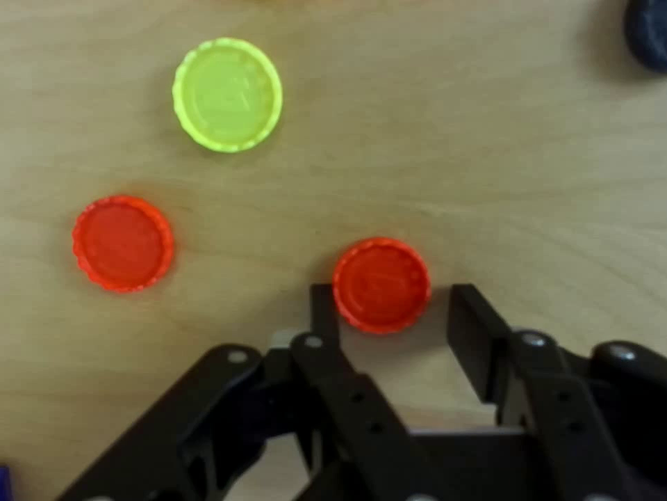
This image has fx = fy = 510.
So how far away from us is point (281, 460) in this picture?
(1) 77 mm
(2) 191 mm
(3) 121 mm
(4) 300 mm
(2) 191 mm
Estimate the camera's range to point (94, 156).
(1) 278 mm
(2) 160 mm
(2) 160 mm
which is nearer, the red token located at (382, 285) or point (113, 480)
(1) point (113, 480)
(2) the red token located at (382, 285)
(1) point (113, 480)
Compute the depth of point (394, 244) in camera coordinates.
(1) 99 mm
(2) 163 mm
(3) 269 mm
(2) 163 mm
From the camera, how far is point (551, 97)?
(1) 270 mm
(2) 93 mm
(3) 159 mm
(3) 159 mm
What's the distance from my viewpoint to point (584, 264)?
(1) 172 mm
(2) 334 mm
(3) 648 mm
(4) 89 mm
(1) 172 mm
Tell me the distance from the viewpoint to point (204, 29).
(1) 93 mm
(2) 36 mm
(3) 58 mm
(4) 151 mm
(4) 151 mm
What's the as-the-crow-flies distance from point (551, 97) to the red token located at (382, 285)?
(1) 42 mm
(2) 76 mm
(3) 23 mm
(2) 76 mm
